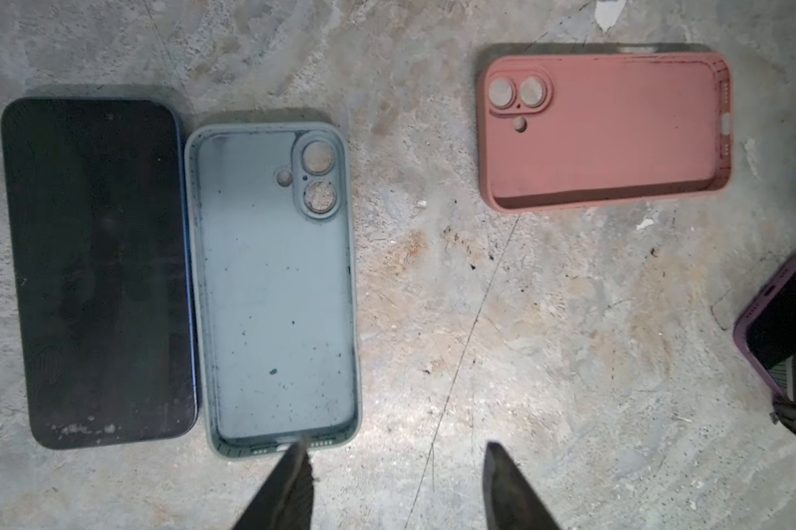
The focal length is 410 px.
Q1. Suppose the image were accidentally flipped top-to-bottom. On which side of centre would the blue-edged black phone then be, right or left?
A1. Left.

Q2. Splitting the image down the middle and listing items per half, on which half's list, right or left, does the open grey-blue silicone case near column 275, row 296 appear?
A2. Left.

